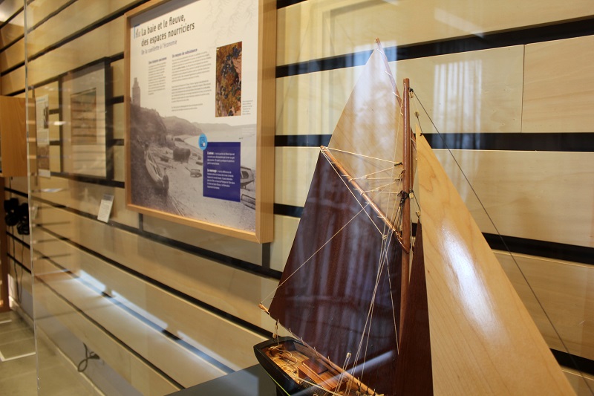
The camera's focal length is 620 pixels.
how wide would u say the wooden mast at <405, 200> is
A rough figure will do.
8 millimetres
